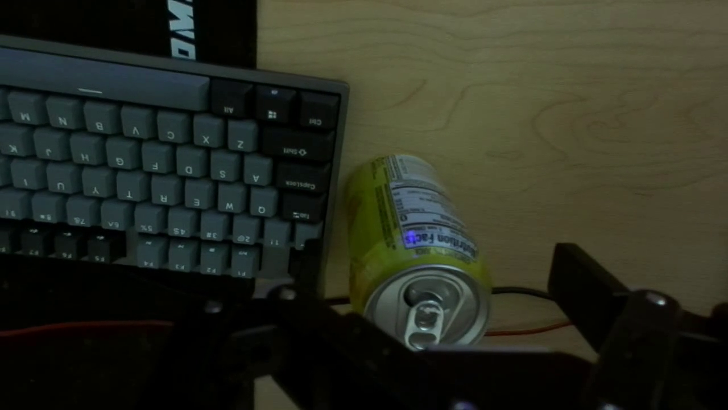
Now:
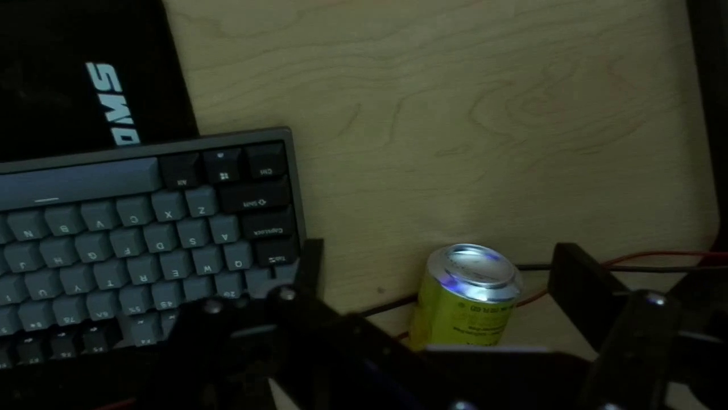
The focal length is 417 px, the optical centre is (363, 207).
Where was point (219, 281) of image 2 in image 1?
[237, 222]
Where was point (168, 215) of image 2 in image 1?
[205, 140]
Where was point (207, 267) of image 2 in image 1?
[229, 205]
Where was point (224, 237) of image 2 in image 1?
[255, 178]
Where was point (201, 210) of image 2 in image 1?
[240, 144]
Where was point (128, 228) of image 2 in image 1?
[162, 142]
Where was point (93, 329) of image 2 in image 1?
[100, 237]
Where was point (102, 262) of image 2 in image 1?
[127, 171]
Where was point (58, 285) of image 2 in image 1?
[77, 183]
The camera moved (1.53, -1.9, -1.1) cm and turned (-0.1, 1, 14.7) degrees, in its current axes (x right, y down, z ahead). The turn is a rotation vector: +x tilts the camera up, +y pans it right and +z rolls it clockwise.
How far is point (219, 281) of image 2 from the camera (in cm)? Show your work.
Same point in image 1: (237, 222)
Lens distortion: small
Without the rotation = (237, 222) rotated by (0.1, -1, -14.7) degrees = (237, 254)
Parallax in y = 254 − 281 = -27 px
Pixels from centre = 254 − 207 = 47 px
Depth = (focal length × move down − pixels from centre × move ahead) / parallax = (417 × (-1.9) − 47 × (-1.1)) / (-27) = (-792.3 − (-51.7)) / (-27) = -740.6 / (-27) = 27.4 cm
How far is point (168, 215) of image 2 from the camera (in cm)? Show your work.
Same point in image 1: (205, 140)
Lens distortion: small
Without the rotation = (205, 140) rotated by (0.1, -1, -14.7) degrees = (185, 182)
Parallax in y = 182 − 215 = -33 px
Pixels from centre = 182 − 207 = -25 px
Depth = (focal length × move down − pixels from centre × move ahead) / parallax = (417 × (-1.9) − (-25) × (-1.1)) / (-33) = (-792.3 − 27.5) / (-33) = -819.8 / (-33) = 24.8 cm
